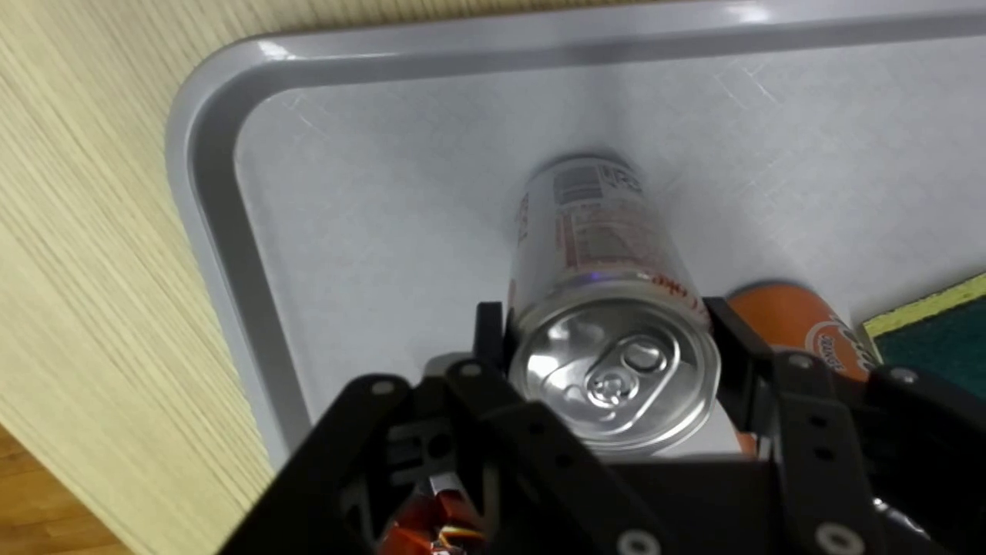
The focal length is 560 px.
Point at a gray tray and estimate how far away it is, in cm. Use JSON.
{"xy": [360, 139], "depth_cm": 22.0}
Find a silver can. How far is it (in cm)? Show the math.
Position in the image: (614, 361)
Opposite edges: (515, 354), (683, 269)
Size in pixels = √((683 − 515)² + (354 − 269)²) = 188 px
Physical size ≈ 5.0 cm
Depth = focal length × physical size ÷ size in pixels = 560 × 5.0 ÷ 188 = 14.9 cm
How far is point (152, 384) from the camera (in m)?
0.279
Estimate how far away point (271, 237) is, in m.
0.237
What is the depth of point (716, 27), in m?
0.182
